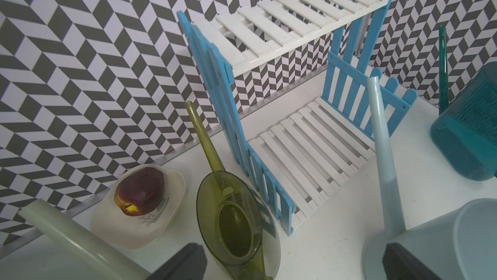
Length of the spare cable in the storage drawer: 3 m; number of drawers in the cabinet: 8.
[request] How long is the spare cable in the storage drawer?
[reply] The spare cable is 3 m long.
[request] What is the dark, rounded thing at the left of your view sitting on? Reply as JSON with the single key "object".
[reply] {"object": "plate"}
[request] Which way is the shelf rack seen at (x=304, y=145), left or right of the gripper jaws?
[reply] right
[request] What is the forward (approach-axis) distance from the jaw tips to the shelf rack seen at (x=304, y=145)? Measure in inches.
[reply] 13.8 inches
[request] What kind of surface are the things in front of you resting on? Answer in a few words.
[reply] A plain white surface
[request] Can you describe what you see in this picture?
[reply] A blue and white slatted rack stands among a translucent green vessel with a long handle, a dark reddish fruit-like item on a pale dish, and other long-handled containers, with a black, white and grey geometric pattern behind them.
